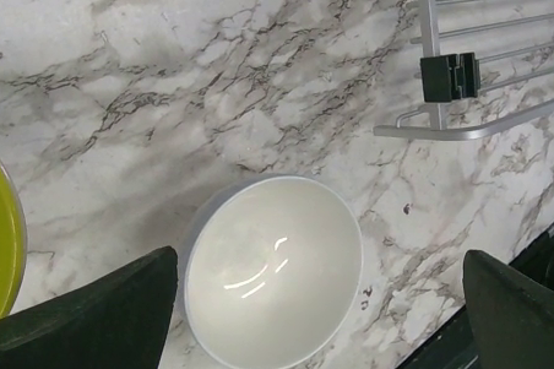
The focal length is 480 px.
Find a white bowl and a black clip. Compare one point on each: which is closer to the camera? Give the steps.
White bowl: at (270, 272), depth ~ 34.7 cm
Black clip: at (450, 76), depth ~ 31.3 cm
Depths: 31.3 < 34.7
Closer to the camera: black clip
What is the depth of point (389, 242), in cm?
41.7
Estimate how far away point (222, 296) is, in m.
0.325
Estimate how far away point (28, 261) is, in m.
0.253
